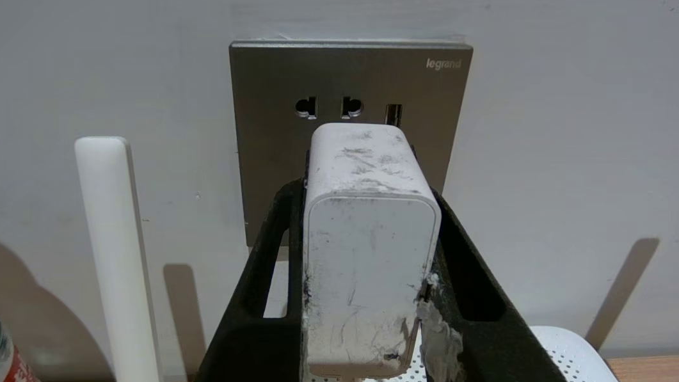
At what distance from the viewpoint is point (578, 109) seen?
7.42 inches

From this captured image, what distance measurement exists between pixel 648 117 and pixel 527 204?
0.064m

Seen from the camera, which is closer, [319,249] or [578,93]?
[319,249]

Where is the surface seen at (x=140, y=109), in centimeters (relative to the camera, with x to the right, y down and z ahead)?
(-8.0, -3.2, 16.4)

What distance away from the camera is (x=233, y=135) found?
173 millimetres

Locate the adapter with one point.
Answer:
(368, 256)

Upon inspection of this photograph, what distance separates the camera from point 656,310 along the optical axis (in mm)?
263

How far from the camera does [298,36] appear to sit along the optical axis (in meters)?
0.159

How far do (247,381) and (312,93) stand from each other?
4.55 inches

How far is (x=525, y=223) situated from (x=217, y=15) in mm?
172

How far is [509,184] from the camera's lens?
0.663 feet

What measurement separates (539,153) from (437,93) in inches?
2.57

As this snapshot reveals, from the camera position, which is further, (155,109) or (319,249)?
(155,109)

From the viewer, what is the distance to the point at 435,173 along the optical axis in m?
0.184

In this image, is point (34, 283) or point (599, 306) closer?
point (34, 283)

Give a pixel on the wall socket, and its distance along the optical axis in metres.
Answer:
[274,123], 0.162 metres

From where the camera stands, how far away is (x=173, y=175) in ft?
0.583

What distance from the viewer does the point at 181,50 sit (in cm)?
15.6

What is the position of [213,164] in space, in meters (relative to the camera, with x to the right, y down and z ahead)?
(-0.055, -0.012, 0.178)
